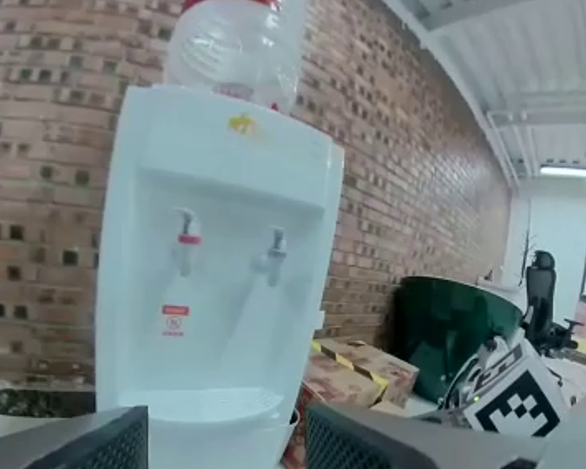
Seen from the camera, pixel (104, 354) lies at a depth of 0.20 m.
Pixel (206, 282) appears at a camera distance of 0.30 m.
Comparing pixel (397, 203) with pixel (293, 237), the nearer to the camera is pixel (293, 237).
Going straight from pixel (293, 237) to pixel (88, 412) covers 0.89 m.
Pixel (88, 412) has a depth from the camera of 0.50 m.
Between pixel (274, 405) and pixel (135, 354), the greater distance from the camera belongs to pixel (274, 405).
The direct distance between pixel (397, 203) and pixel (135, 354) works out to 1.49 m.
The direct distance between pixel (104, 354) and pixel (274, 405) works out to 0.25 m.
